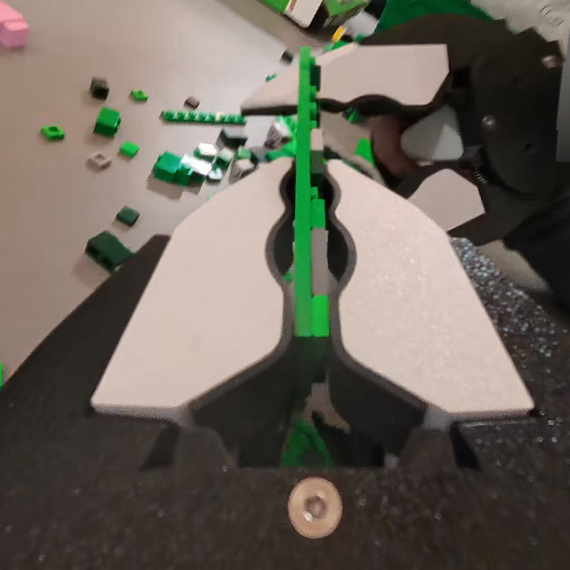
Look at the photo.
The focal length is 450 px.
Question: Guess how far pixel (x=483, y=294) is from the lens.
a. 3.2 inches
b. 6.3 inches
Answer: a. 3.2 inches

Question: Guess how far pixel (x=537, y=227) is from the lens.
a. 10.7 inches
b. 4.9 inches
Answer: a. 10.7 inches

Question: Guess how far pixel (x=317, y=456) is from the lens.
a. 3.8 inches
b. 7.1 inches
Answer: b. 7.1 inches

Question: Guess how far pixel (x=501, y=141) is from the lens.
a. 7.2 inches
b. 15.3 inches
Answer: a. 7.2 inches

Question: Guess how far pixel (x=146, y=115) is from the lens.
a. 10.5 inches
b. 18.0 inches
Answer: a. 10.5 inches

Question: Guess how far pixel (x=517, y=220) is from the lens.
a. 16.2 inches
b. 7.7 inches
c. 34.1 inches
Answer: b. 7.7 inches

